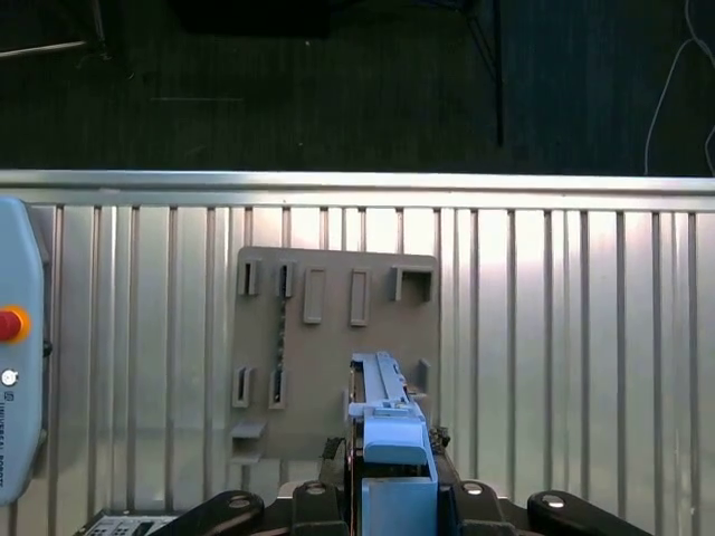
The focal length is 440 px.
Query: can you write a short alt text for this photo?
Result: a robot gripper with light blue parts reaches over a grey board on a ridged metal table.
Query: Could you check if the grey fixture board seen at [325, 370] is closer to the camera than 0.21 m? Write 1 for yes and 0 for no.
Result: 0
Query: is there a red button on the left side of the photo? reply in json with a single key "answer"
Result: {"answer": "yes"}
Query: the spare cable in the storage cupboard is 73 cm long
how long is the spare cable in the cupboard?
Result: 73 cm
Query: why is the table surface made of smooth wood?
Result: it's not, it's ridged metal
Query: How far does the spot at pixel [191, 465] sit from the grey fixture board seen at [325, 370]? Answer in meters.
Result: approx. 0.170 m
